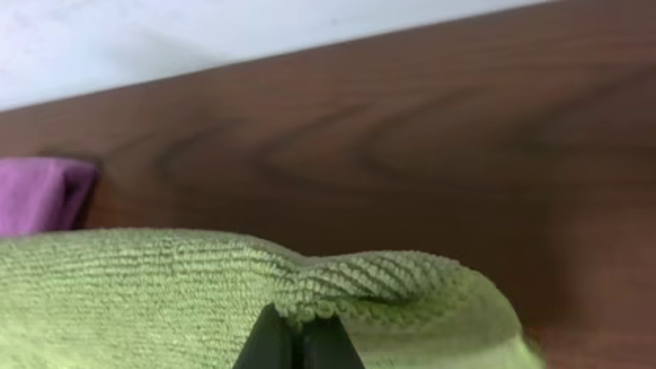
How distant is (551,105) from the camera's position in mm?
332

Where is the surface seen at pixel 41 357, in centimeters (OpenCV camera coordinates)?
(-9.0, 5.4, 15.6)

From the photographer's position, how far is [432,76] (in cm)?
38.1

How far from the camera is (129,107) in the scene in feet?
1.719

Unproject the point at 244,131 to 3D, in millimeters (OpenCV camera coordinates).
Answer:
(-73, -47, 438)

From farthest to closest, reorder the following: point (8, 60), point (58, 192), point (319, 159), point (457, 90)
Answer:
1. point (8, 60)
2. point (58, 192)
3. point (319, 159)
4. point (457, 90)

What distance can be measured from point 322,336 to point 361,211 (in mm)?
280

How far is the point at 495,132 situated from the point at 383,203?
0.285 ft

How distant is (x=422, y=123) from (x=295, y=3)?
0.483ft

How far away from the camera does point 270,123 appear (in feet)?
1.408

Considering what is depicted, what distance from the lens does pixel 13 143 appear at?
0.598m

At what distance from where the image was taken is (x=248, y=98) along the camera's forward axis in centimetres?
45.3

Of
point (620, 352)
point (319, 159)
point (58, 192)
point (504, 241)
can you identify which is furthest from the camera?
point (58, 192)

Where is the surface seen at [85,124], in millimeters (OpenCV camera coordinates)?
(-271, -66, 546)

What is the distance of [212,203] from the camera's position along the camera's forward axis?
1.380ft

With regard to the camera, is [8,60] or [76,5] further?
[8,60]

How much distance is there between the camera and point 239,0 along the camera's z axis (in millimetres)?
419

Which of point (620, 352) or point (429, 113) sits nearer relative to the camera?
point (620, 352)

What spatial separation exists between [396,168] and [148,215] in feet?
0.749

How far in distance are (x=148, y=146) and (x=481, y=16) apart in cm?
32.1

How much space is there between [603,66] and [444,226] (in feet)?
0.465

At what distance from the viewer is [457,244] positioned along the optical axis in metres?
0.323

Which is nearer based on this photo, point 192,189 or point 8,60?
point 192,189
